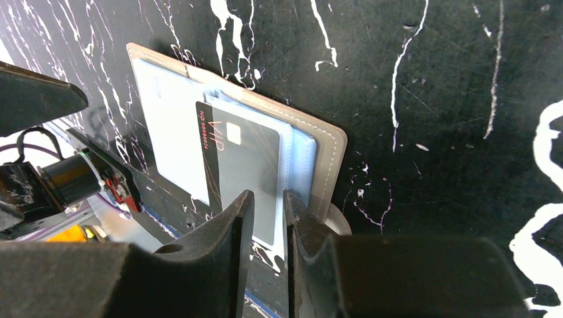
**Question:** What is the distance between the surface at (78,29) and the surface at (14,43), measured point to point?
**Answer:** Around 0.299 m, point to point.

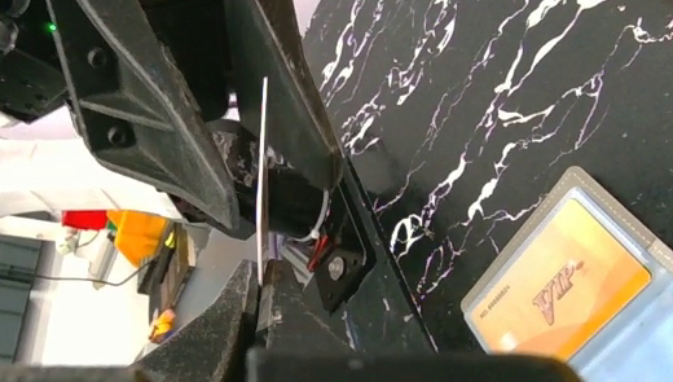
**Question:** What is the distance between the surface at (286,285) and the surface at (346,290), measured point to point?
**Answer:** Around 0.338 m, point to point.

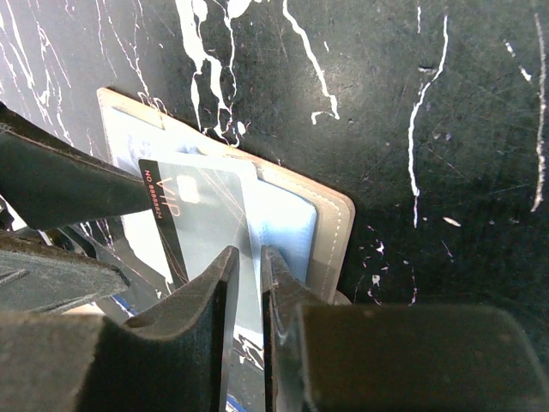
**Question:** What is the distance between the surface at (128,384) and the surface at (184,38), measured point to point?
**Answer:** Around 0.132 m, point to point.

